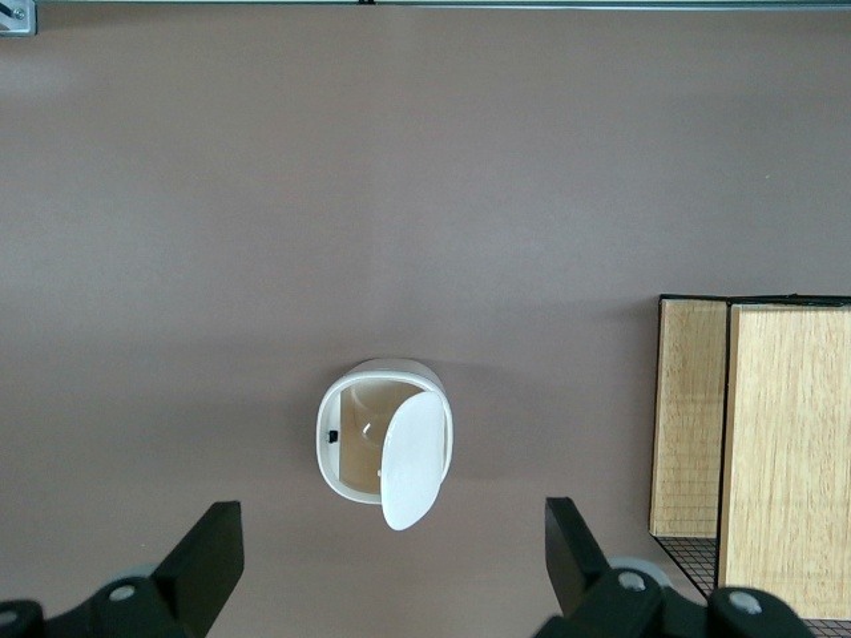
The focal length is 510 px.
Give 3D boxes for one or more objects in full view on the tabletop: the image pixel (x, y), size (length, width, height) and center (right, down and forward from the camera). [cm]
- white mini trash can: [419, 471], [13.7, 13.1, 23.0], [-4.0, 11.1, 51.9] cm

